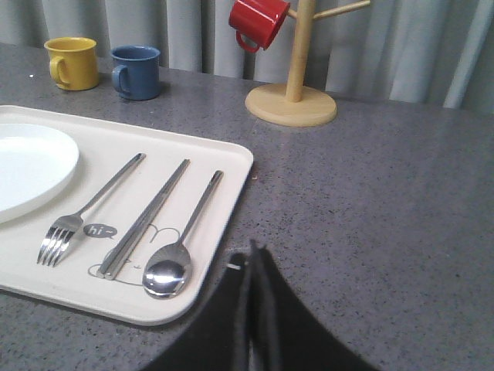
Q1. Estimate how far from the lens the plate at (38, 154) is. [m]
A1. approx. 0.447 meters

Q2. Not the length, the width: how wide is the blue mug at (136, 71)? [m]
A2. approx. 0.069 meters

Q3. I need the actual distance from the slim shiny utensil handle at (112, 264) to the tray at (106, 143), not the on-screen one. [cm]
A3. approx. 21.3 centimeters

